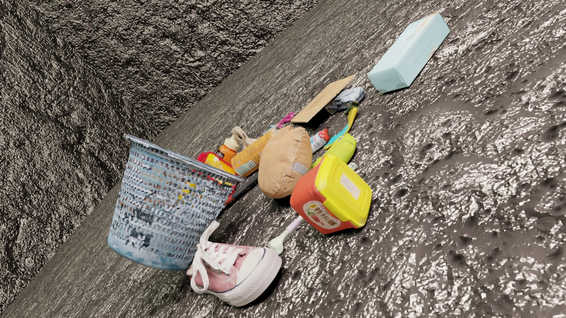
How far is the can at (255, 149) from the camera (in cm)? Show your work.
Edges: (232, 166), (278, 129)
Real size ~ 14.0 cm
Apparent size = sqrt((278 - 232)**2 + (166 - 129)**2) = 59 px
Focal length ~ 410 px
Distance = focal length * real size / apparent size = 410 * 14.0 / 59 = 97.3 cm
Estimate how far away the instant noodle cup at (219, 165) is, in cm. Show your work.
Edges: (202, 152), (233, 200)
Real size ~ 13.9 cm
Apparent size = sqrt((233 - 202)**2 + (200 - 152)**2) = 57 px
Distance = focal length * real size / apparent size = 410 * 13.9 / 57 = 100.0 cm
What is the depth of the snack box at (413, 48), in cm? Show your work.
Edges: (441, 15), (378, 91)
Real size ~ 19.1 cm
Apparent size = sqrt((441 - 378)**2 + (91 - 15)**2) = 99 px
Distance = focal length * real size / apparent size = 410 * 19.1 / 99 = 79.1 cm
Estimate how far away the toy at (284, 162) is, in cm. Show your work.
Edges: (306, 130), (261, 191)
Real size ~ 14.4 cm
Apparent size = sqrt((306 - 261)**2 + (191 - 130)**2) = 76 px
Distance = focal length * real size / apparent size = 410 * 14.4 / 76 = 77.7 cm
